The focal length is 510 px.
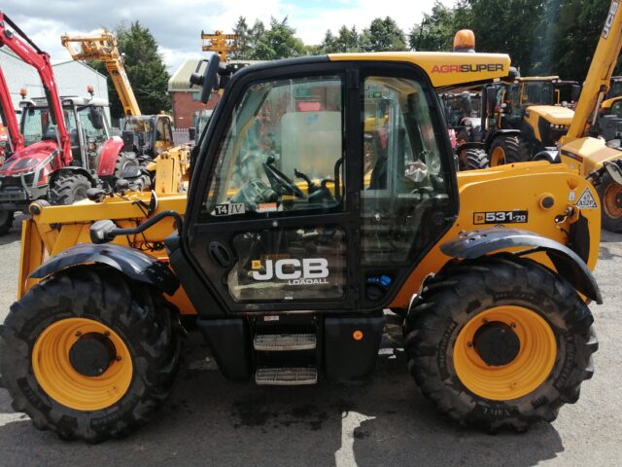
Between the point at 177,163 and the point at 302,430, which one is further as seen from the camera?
the point at 177,163

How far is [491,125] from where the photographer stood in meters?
13.0

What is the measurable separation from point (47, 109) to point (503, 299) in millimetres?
10515

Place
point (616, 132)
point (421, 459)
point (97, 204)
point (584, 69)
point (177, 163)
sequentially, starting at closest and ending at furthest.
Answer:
point (421, 459) < point (97, 204) < point (177, 163) < point (616, 132) < point (584, 69)

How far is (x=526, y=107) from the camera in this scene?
12.4 metres

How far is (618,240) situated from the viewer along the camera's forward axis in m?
7.97

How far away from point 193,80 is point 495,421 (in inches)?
109

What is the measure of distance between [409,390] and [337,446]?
811mm

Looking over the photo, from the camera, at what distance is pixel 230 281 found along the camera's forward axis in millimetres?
3135

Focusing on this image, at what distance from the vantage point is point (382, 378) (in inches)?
150

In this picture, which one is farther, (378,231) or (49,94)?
(49,94)

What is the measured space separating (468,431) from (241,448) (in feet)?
4.63

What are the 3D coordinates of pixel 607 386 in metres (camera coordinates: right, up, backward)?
(2.16, -1.11, -3.69)

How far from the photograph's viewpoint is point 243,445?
10.2 ft

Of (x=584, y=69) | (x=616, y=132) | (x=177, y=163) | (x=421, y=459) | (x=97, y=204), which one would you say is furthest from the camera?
(x=584, y=69)

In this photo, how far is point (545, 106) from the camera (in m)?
12.2

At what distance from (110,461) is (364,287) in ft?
5.99

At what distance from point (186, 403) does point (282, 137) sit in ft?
6.49

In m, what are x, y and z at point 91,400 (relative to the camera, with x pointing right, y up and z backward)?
(-1.38, -1.05, -3.18)

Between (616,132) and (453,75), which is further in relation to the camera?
(616,132)

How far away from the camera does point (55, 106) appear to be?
9664 mm

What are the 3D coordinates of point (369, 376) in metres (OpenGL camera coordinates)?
(0.37, -0.90, -3.21)

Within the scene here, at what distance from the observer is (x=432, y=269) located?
353cm
